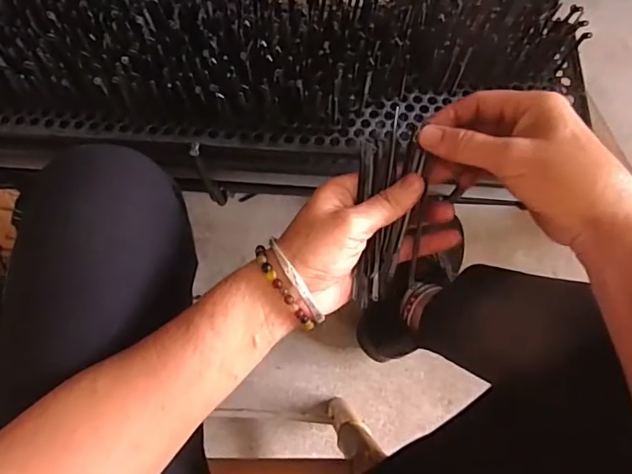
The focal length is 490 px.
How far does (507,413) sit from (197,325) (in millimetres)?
276

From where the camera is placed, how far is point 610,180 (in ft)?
0.89

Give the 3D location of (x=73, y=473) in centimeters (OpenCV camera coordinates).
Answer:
(-13.0, 12.5, 26.9)

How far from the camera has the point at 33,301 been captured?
0.32 meters

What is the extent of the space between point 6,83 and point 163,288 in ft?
0.64

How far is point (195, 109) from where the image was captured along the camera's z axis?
35.7 cm

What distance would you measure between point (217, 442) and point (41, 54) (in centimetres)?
61.2

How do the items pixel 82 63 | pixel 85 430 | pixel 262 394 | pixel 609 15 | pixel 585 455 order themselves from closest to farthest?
1. pixel 85 430
2. pixel 82 63
3. pixel 585 455
4. pixel 262 394
5. pixel 609 15

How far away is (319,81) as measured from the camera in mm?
348

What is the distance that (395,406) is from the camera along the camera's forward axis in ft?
2.58

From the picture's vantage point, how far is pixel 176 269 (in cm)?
35.5

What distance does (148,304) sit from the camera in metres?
0.33

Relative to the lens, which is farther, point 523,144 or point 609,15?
point 609,15

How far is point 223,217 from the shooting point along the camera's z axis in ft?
2.59

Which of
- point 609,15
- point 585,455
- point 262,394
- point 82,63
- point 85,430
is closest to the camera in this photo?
point 85,430

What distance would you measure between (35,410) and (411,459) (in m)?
0.31

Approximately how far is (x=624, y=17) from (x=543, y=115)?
81.6cm

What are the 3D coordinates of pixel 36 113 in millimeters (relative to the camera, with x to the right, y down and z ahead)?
(-222, -98, 370)

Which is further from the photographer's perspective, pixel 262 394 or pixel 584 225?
pixel 262 394

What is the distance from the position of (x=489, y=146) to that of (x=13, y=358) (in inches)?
12.83

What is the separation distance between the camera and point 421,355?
31.28 inches

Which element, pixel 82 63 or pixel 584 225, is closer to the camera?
pixel 584 225

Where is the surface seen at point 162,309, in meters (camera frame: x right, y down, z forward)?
(-0.109, 0.049, 0.347)
